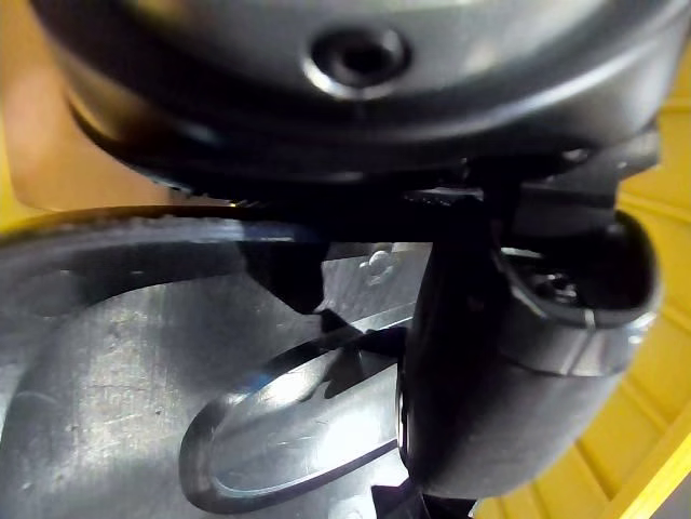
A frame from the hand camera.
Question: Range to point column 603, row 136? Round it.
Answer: I'd estimate 5 centimetres.

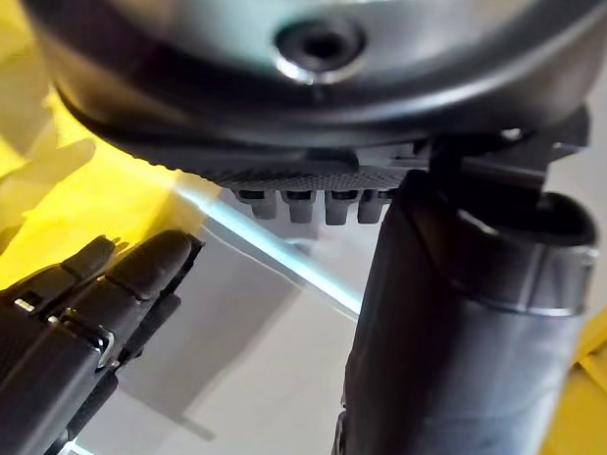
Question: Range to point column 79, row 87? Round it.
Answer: I'd estimate 5 centimetres.

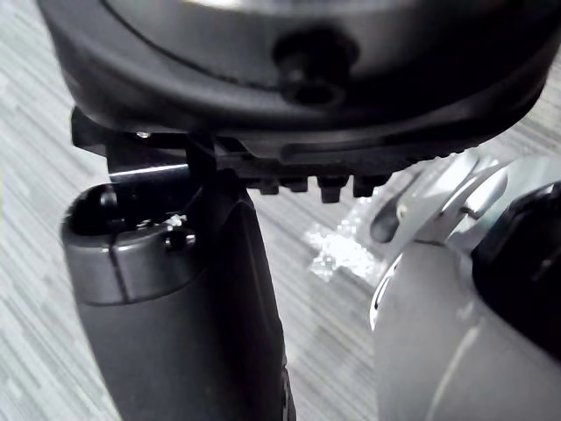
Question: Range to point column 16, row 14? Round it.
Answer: I'd estimate 86 centimetres.

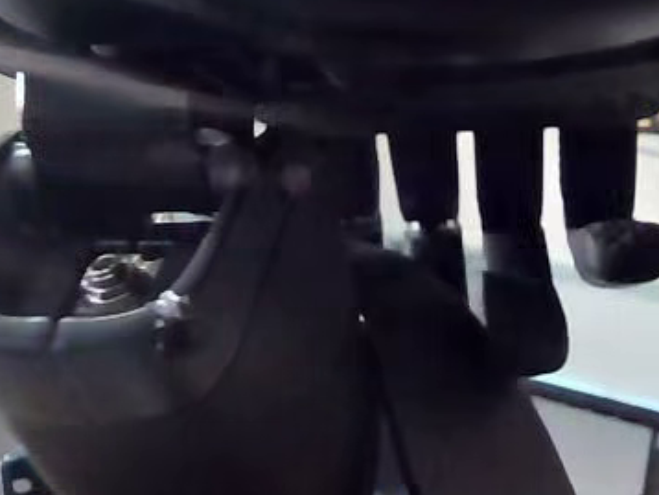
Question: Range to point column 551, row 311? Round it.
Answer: I'd estimate 11 centimetres.

